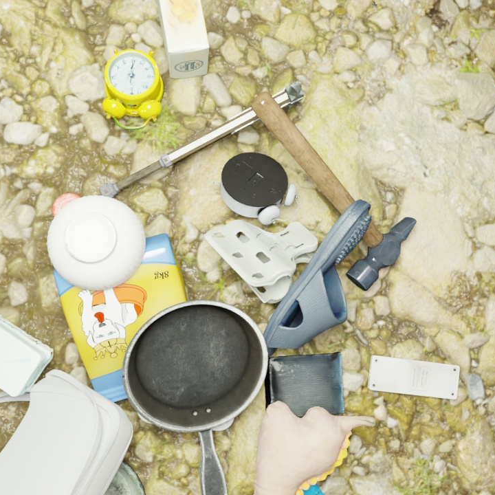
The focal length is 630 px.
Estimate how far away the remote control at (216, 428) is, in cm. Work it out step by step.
Opposite edges: (139, 420), (231, 425)
Physical span parallel to the image plane ≈ 13.0 cm
Span in the image = √((231 - 139)² + (425 - 420)²) = 92 px
Distance = focal length · physical span / span in the image = 630 · 13.0 / 92 = 89.0 cm
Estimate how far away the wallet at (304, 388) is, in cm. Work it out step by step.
Opposite edges: (265, 384), (342, 384)
Physical span parallel to the image plane ≈ 11.1 cm
Span in the image = 342 - 265 = 77 px
Distance = focal length · physical span / span in the image = 630 · 11.1 / 77 = 90.8 cm
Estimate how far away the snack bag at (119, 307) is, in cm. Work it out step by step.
Opposite edges: (55, 269), (97, 392)
Physical span parallel to the image plane ≈ 17.5 cm
Span in the image = √((97 - 55)² + (392 - 269)²) = 130 px
Distance = focal length · physical span / span in the image = 630 · 17.5 / 130 = 84.8 cm
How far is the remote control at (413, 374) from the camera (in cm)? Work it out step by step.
Opposite edges: (369, 372), (458, 383)
Physical span parallel to the image plane ≈ 13.3 cm
Span in the image = √((458 - 369)² + (383 - 372)²) = 90 px
Distance = focal length · physical span / span in the image = 630 · 13.3 / 90 = 93.1 cm
